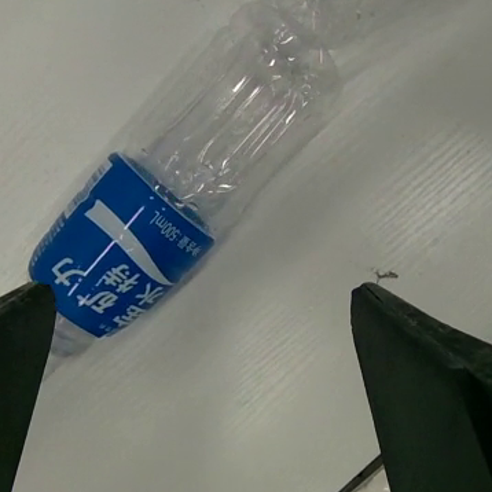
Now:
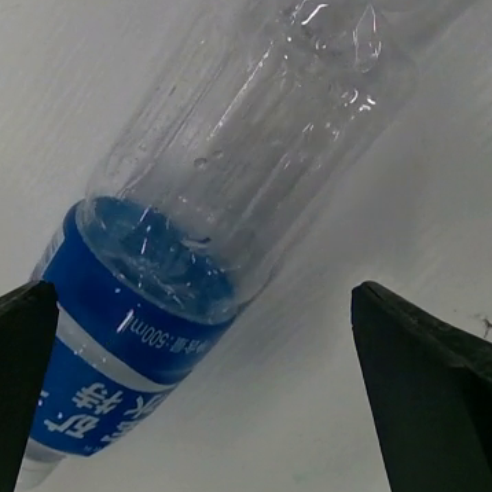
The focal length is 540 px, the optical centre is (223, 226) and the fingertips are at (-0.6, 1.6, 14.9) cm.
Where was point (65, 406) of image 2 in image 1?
[96, 282]
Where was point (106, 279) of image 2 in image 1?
[144, 189]
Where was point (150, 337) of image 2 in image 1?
[167, 230]
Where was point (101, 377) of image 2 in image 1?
[128, 260]
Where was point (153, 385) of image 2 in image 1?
[160, 276]
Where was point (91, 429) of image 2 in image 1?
[109, 306]
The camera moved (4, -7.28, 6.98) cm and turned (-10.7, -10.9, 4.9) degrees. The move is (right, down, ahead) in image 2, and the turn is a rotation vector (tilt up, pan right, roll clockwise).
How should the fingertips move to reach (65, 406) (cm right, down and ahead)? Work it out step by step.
Match in image 1: (96, 282)
Lens distortion: small
Corrected for the turn = (96, 282) rotated by (10.7, 10.9, -4.9) degrees = (202, 187)
Disparity in y = 187 - 406 = -219 px
Pixels from centre = 187 - 226 = -39 px
Depth = (focal length * move down - pixels from centre * move ahead) / disparity = (540 * (-7.28) - (-39) * 6.98) / (-219) = (-3931.2 - (-272.22)) / (-219) = -3658.98 / (-219) = 16.7 cm
Right of the camera = (x - centre x) * depth / focal length = (65 - 223) * 16.7 / 540 = -4.9 cm
Down from the camera = (y - centre y) * depth / focal length = (406 - 226) * 16.7 / 540 = 5.6 cm
Offset = (right, down, depth) - fingertips = (-4.9, 5.6, 16.7) - (-0.6, 1.6, 14.9) = (-4.3, 4.0, 1.8) cm
Between the fingers? no
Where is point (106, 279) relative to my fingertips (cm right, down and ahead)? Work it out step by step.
Match in image 1: (144, 189)
Lens distortion: small
Corrected for the turn = (144, 189) rotated by (10.7, 10.9, -4.9) degrees = (239, 89)
Disparity in y = 89 - 279 = -190 px
Pixels from centre = 89 - 226 = -137 px
Depth = (focal length * move down - pixels from centre * move ahead) / disparity = (540 * (-7.28) - (-137) * 6.98) / (-190) = (-3931.2 - (-956.26)) / (-190) = -2974.94 / (-190) = 15.7 cm
Right of the camera = (x - centre x) * depth / focal length = (106 - 223) * 15.7 / 540 = -3.4 cm
Down from the camera = (y - centre y) * depth / focal length = (279 - 226) * 15.7 / 540 = 1.5 cm
Offset = (right, down, depth) - fingertips = (-3.4, 1.5, 15.7) - (-0.6, 1.6, 14.9) = (-2.8, -0.1, 0.8) cm
Between the fingers? maybe
